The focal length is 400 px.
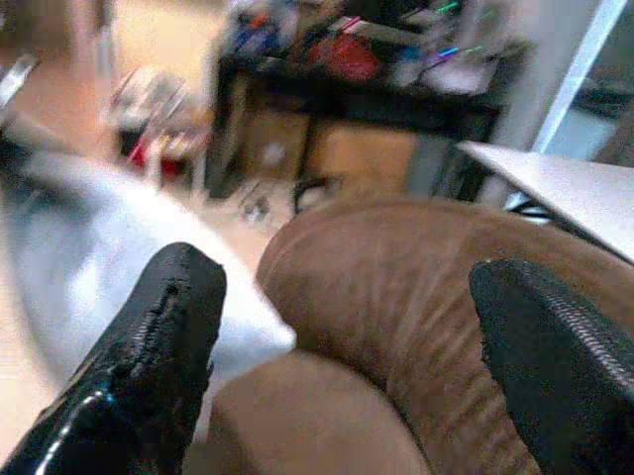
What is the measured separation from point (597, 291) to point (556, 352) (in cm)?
53.8

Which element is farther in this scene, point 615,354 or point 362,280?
point 362,280

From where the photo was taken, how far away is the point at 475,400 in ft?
1.782

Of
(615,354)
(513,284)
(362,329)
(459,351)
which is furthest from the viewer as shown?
(362,329)

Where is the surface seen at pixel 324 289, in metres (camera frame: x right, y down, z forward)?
(0.014, 0.098, 0.694)

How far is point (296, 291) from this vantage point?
2.308 feet

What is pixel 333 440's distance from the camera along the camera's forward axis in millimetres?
596

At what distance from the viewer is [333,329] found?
2.343ft

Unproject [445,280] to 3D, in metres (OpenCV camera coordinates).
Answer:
(0.202, 0.074, 0.626)

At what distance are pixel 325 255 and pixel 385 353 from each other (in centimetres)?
19.8

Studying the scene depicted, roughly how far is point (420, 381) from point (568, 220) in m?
0.374

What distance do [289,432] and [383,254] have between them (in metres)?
0.312

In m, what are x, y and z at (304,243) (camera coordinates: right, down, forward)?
(-0.020, 0.018, 0.694)

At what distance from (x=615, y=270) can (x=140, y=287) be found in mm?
621

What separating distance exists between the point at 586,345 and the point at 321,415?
626 millimetres

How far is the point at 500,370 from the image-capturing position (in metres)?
0.088

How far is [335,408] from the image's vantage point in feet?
2.133

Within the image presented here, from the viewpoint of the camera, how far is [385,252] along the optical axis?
0.670m

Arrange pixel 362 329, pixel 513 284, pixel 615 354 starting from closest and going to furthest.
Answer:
1. pixel 615 354
2. pixel 513 284
3. pixel 362 329

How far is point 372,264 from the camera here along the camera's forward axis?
26.54 inches

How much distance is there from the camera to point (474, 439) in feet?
1.741

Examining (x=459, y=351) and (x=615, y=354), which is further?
(x=459, y=351)

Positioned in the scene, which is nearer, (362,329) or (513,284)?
(513,284)
